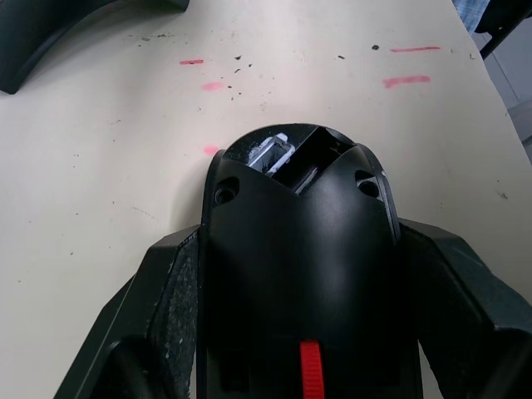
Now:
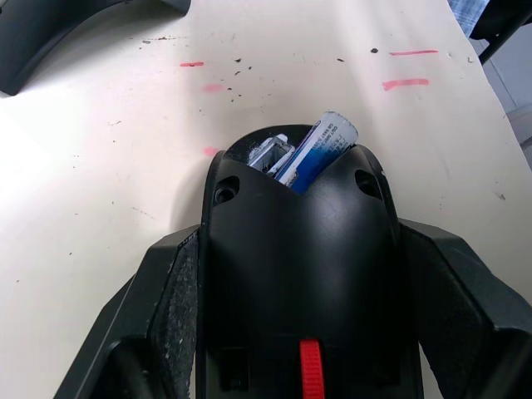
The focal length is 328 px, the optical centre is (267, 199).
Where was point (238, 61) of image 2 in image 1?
[238, 58]
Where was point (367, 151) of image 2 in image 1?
[367, 151]
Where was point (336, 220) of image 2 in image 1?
[336, 221]
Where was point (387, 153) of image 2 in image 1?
[388, 152]
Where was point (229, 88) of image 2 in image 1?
[229, 86]
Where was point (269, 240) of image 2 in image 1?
[269, 242]
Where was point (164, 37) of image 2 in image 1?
[163, 35]
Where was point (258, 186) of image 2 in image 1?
[257, 187]
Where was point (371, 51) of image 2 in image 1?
[373, 47]
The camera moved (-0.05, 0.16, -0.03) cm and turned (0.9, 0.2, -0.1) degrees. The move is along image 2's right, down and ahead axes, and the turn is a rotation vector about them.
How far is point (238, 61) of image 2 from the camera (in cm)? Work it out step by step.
In image 1: (238, 58)
Lens distortion: small
With the camera's turn undone = (238, 58) rotated by (-0.9, -0.2, 0.1) degrees = (237, 64)
Parallax in y = 64 - 61 = 3 px, too small to triangulate
Estimated depth: about 15.7 cm
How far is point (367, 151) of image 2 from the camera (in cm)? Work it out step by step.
In image 1: (367, 151)
Lens distortion: small
With the camera's turn undone = (367, 151) rotated by (-0.9, -0.2, 0.1) degrees = (366, 156)
Parallax in y = 156 - 151 = 5 px, too small to triangulate
Estimated depth: about 10.4 cm
